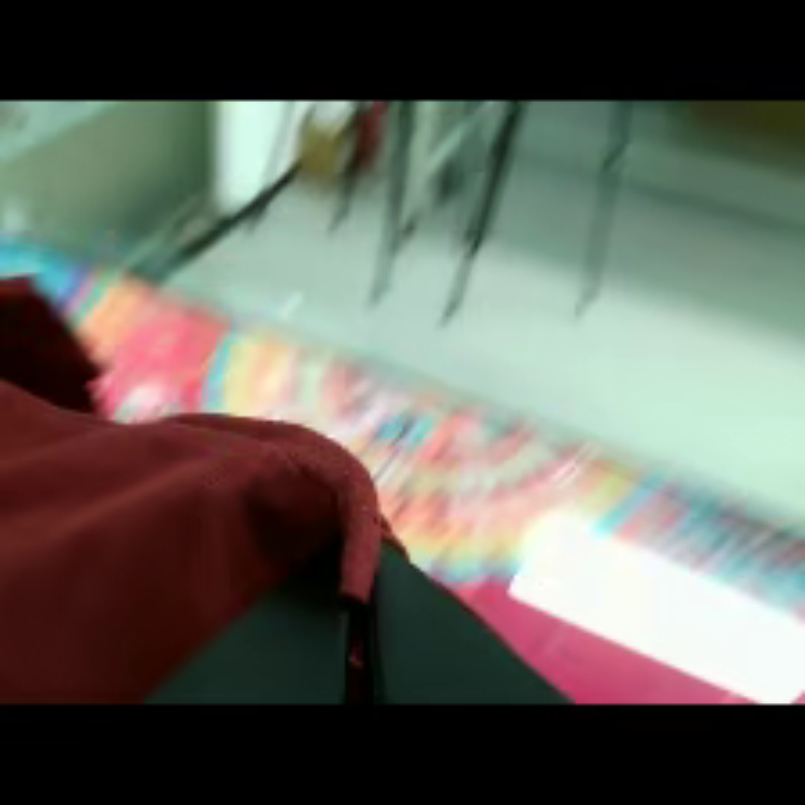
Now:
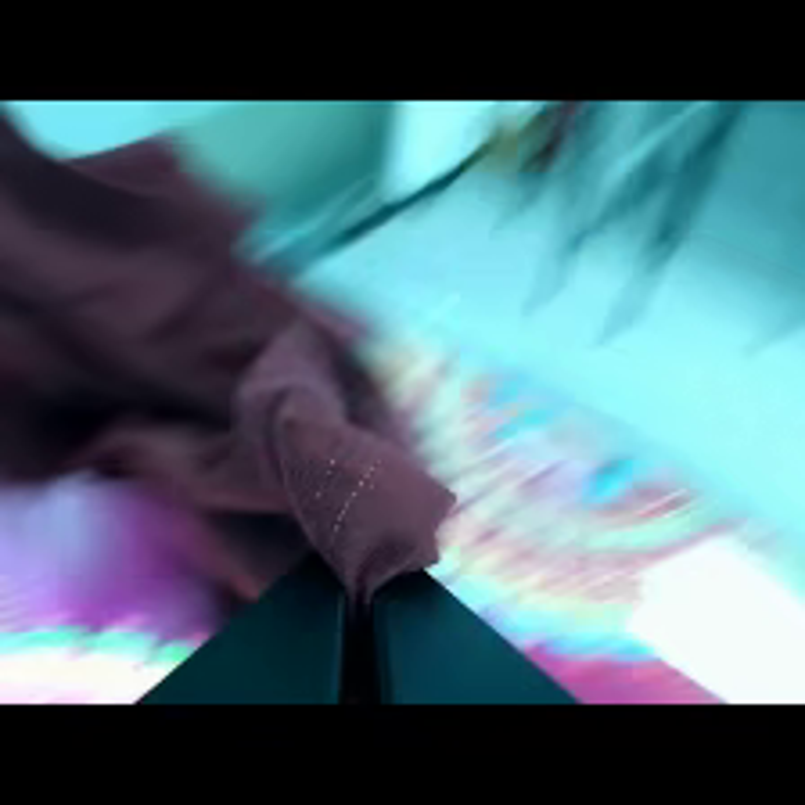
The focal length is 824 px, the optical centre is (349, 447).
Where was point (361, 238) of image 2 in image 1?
[202, 252]
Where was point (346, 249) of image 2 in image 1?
[189, 264]
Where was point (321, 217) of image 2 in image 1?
[159, 235]
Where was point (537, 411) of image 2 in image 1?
[399, 380]
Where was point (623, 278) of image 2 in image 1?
[451, 263]
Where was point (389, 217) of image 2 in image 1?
[227, 230]
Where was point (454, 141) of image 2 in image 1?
[278, 151]
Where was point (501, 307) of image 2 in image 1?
[345, 302]
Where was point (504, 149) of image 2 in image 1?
[324, 153]
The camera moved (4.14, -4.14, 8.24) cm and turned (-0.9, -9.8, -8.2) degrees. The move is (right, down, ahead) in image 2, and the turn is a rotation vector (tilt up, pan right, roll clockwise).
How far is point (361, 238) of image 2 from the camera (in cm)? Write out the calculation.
Match in image 1: (202, 252)
Lens distortion: small
Corrected for the turn = (202, 252) rotated by (0.9, 9.8, 8.2) degrees = (374, 232)
Shift in x = 374 - 361 = 13 px
Pixels from centre = 374 - 349 = 25 px
Depth = (focal length × move right - pixels from centre × move ahead) / shift = (824 × 4.14 - 25 × 8.24) / 13 = (3411.36 - 206) / 13 = 3205.36 / 13 = 246.6 cm
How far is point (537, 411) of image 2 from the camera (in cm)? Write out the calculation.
Match in image 1: (399, 380)
Lens distortion: small
Corrected for the turn = (399, 380) rotated by (0.9, 9.8, 8.2) degrees = (553, 383)
Shift in y = 383 - 411 = -28 px
Pixels from centre = 383 - 447 = -64 px
Depth = (focal length × move down - pixels from centre × move ahead) / shift = (824 × (-4.14) - (-64) × 8.24) / (-28) = (-3411.36 - (-527.36)) / (-28) = -2884 / (-28) = 103.0 cm
